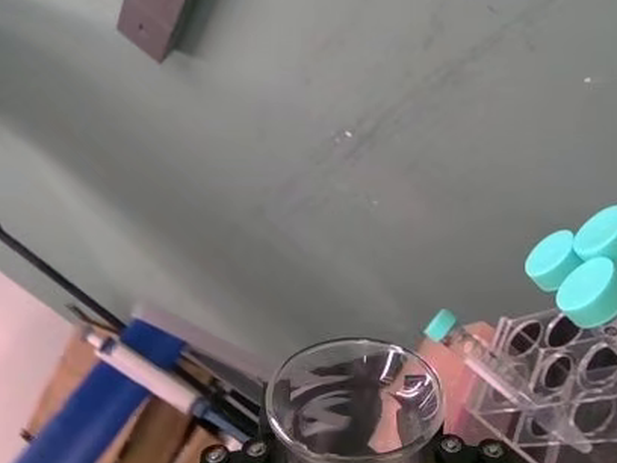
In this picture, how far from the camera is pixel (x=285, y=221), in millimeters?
1154
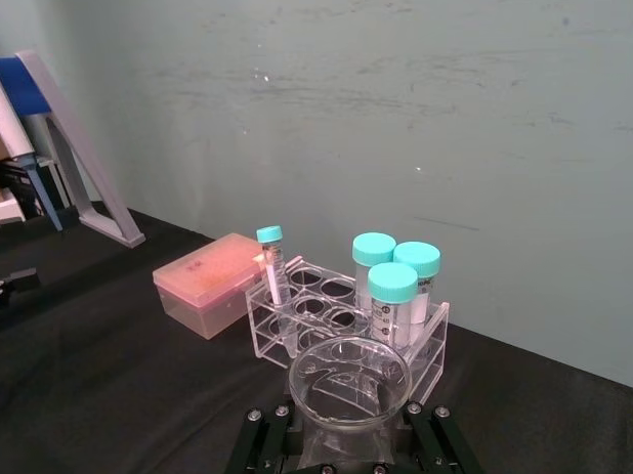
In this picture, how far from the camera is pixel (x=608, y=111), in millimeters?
483
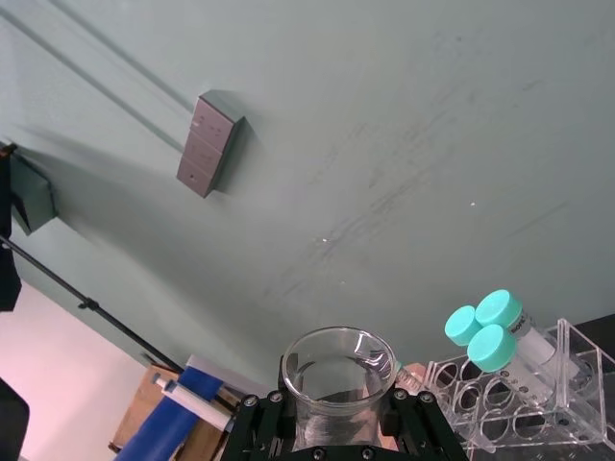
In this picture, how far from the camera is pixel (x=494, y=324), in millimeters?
281
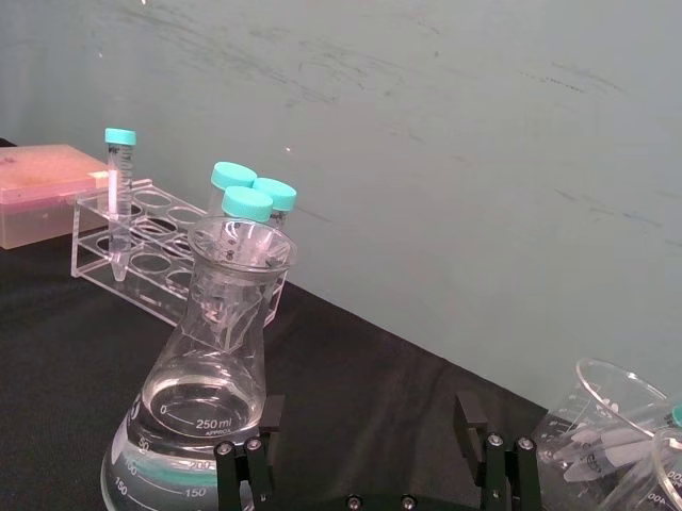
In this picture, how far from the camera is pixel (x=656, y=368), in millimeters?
617
